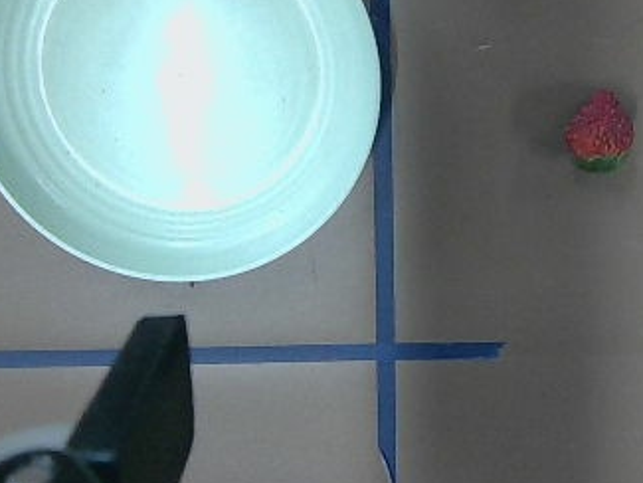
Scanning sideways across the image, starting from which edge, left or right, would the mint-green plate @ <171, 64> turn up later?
Right
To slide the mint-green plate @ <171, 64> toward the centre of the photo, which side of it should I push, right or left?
Left
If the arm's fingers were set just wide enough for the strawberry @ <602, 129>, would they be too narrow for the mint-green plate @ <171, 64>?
Yes
